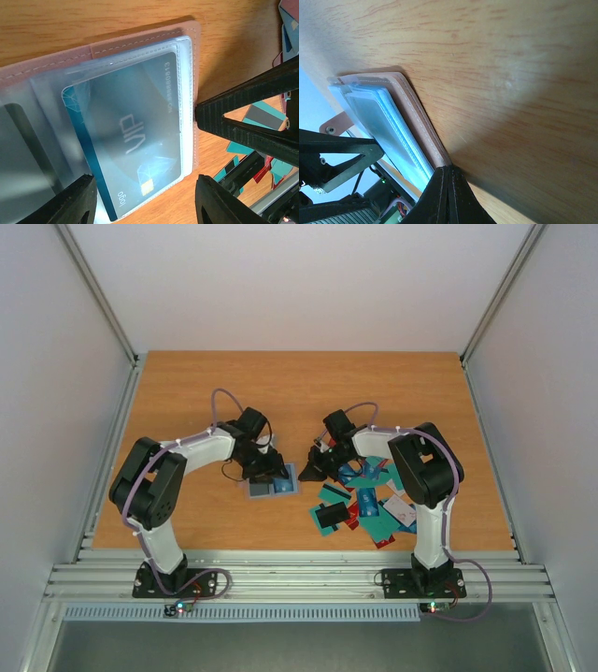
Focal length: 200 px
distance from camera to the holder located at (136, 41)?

92 mm.

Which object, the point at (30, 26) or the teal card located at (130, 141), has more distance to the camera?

The teal card located at (130, 141).

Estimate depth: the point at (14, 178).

83 mm.

